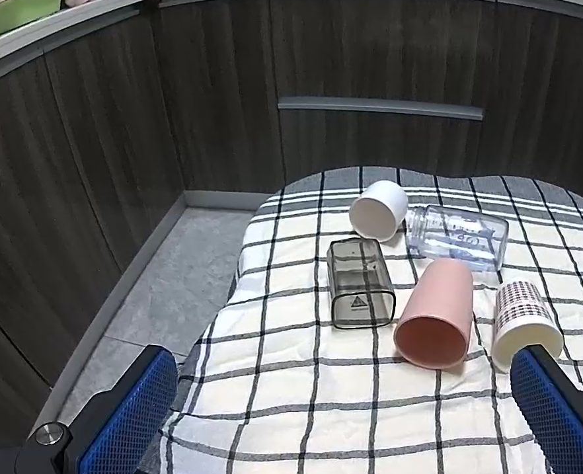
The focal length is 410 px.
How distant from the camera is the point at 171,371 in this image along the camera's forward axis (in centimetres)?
10.6

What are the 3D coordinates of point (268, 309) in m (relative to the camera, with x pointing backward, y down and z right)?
(-0.456, 0.082, -0.027)

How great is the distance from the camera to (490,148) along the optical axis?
3.428ft

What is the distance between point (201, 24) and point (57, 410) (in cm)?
108.8

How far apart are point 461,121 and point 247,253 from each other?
0.792 metres

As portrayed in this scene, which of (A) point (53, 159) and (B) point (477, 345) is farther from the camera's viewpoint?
(A) point (53, 159)

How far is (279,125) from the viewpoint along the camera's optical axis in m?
1.176

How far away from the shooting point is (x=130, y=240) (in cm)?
113.7

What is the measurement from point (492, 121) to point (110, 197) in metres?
1.067

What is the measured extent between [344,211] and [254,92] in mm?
685

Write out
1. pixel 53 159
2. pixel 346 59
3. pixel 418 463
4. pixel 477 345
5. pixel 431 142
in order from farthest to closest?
pixel 431 142 → pixel 346 59 → pixel 53 159 → pixel 477 345 → pixel 418 463

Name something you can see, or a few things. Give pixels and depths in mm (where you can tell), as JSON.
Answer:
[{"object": "white cup", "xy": [380, 209], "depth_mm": 500}, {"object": "dark square cup", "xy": [359, 284], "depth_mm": 470}, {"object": "clear cup", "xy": [458, 238]}, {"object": "checked cloth", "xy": [382, 446], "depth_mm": 314}]

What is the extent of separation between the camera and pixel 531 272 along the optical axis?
1.484 ft

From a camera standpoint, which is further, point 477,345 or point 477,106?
point 477,106

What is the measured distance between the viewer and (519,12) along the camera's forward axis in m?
0.781

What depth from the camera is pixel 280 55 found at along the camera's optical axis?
3.403ft

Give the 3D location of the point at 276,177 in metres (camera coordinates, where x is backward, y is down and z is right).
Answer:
(-1.299, -0.191, -0.049)

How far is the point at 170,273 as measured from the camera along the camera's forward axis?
123.3 cm
